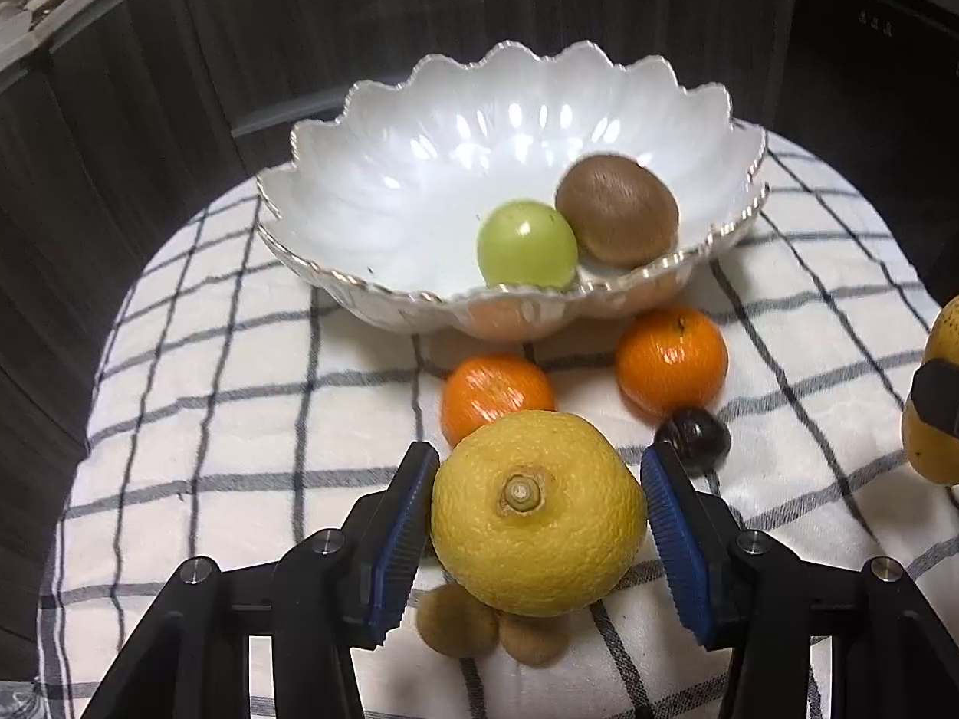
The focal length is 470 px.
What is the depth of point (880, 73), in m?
0.451
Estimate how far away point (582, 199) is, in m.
0.220
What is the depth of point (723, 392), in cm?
20.2
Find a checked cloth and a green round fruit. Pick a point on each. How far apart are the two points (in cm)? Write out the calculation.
Checked cloth: pixel (248, 408), depth ≈ 20.6 cm
Green round fruit: pixel (526, 241), depth ≈ 20.9 cm
Offset across the image ≈ 16.3 cm
Depth offset = 20.9 − 20.6 = 0.3 cm
Total distance = √(offset across the image² + depth offset²) = √(16.3² + 0.3²) = 16.3 cm
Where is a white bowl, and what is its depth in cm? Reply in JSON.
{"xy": [385, 193], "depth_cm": 30.2}
